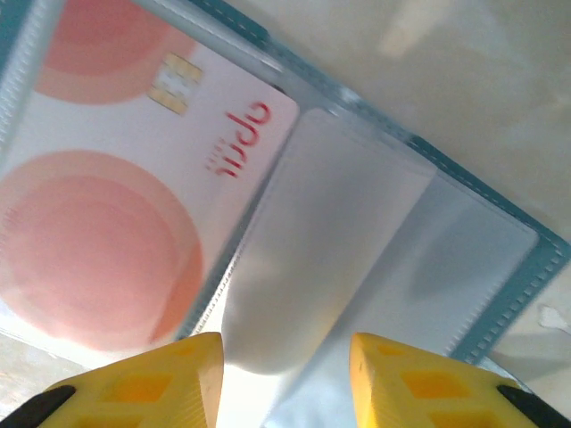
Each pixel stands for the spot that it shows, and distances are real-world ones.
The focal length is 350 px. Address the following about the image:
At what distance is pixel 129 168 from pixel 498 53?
0.098m

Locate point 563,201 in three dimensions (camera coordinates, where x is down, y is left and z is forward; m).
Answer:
(-0.005, -0.080, 0.100)

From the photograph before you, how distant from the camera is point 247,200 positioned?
91mm

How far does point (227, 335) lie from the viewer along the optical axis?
0.098 m

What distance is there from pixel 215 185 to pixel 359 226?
1.54 inches

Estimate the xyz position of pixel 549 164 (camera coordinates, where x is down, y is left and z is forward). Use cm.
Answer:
(-1.5, -7.3, 9.7)

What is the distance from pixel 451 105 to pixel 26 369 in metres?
0.150

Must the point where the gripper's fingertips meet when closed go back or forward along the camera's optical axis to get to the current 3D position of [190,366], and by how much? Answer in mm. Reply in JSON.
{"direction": "back", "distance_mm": 22}

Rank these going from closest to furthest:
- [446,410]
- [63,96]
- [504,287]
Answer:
[446,410] → [63,96] → [504,287]

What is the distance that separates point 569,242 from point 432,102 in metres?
0.060

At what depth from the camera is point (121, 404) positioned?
5.9 centimetres

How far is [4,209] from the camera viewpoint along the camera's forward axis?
0.283ft

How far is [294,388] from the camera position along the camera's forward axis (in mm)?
107

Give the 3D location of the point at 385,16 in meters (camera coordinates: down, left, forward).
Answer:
(-0.050, -0.025, 0.086)

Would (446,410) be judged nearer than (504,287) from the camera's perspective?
Yes

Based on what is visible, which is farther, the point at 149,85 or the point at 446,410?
the point at 149,85

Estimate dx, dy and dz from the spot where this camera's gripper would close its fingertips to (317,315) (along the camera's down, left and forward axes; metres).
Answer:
(-0.008, -0.008, 0.005)

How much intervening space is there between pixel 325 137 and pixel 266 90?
0.061 feet

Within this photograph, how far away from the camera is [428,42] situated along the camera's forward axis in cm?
8.8

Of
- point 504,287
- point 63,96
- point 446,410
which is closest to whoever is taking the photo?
point 446,410

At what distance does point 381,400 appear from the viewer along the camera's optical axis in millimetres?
68

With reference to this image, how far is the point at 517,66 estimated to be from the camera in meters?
0.090

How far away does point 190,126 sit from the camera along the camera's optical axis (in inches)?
3.37

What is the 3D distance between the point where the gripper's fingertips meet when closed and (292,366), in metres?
0.013

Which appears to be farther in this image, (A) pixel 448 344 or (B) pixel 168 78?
(A) pixel 448 344

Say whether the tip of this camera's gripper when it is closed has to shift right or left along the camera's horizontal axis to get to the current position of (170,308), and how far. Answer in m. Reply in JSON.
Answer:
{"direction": "left", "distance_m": 0.033}

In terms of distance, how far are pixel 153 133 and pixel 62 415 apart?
0.060m
